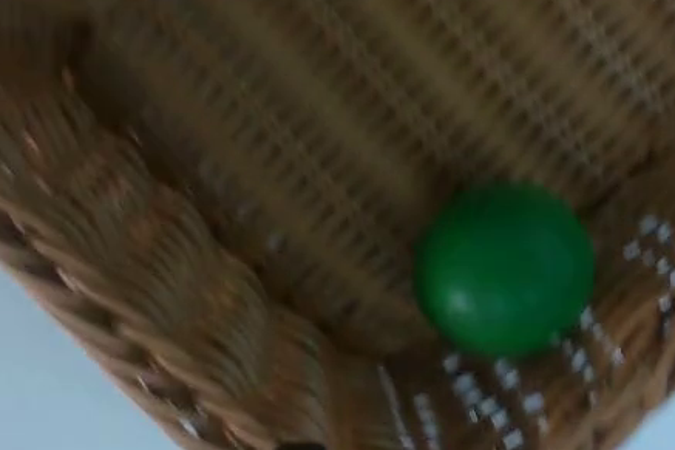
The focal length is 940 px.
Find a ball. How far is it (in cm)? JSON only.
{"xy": [504, 269], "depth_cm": 21.7}
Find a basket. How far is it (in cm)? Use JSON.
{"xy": [132, 240], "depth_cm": 22.9}
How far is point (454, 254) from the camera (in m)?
0.220
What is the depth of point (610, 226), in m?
0.246
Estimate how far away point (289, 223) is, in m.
0.251
